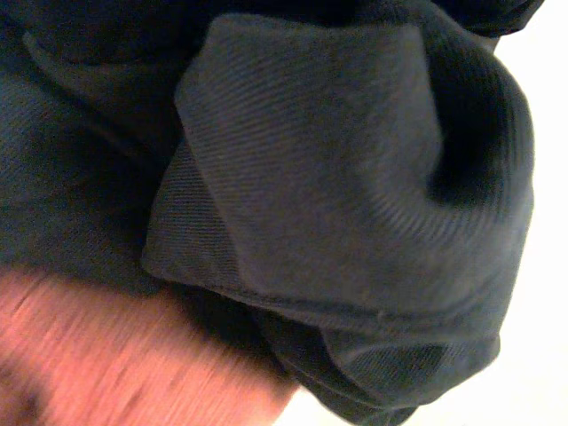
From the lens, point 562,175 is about 45.3 cm away.
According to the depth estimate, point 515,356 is 48.5 cm from the camera.
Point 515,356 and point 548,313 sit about 7.4 cm from each other.
